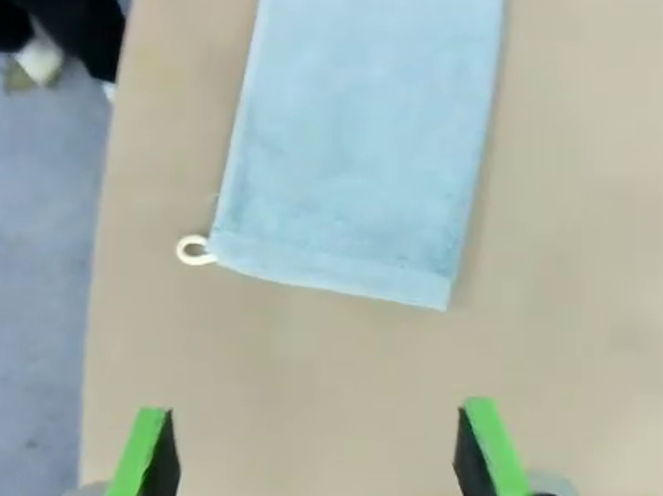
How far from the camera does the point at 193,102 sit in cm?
42.1

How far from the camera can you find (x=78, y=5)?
90.0 centimetres

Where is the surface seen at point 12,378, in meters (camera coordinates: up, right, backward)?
(-0.346, -0.856, -1.426)

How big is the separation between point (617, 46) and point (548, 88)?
2.51 inches

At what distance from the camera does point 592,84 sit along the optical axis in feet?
1.239

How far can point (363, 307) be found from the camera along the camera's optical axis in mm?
398

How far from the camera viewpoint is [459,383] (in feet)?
1.269

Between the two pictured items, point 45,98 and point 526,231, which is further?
point 45,98

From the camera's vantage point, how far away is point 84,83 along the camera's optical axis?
140.5 cm

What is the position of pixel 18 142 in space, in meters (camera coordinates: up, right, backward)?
(0.287, -0.832, -1.436)

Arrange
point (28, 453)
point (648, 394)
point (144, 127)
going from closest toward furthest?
point (648, 394)
point (144, 127)
point (28, 453)

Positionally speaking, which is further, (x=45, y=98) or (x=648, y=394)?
(x=45, y=98)

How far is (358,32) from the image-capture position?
1.316ft

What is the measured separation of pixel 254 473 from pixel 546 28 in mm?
376

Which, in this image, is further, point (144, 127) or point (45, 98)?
point (45, 98)

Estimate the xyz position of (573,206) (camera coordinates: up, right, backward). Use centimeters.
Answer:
(2.8, 16.2, -37.9)

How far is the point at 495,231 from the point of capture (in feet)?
1.267

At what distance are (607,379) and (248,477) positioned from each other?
26.1cm

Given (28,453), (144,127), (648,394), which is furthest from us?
(28,453)

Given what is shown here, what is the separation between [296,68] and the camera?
1.336ft

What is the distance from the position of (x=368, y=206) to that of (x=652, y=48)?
0.237 meters

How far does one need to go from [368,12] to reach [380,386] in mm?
259

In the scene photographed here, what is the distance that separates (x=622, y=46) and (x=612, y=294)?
0.174 m
